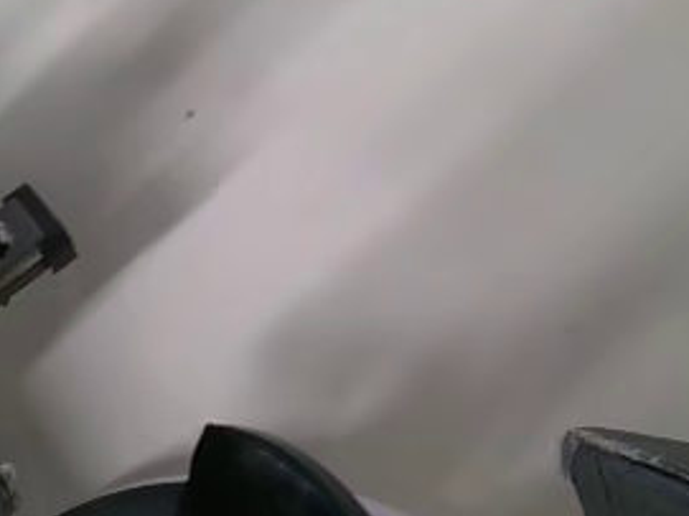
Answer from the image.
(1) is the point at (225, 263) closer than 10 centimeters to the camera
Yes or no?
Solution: No.
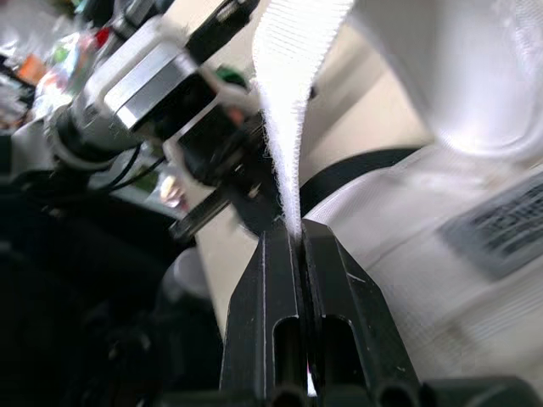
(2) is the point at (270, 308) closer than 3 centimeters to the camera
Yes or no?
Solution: No.
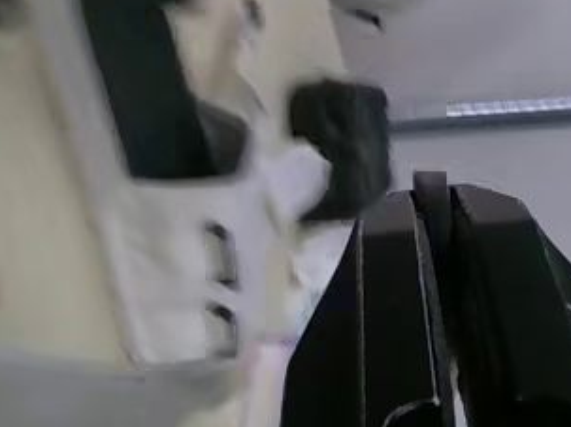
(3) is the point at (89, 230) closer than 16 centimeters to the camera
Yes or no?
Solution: No.
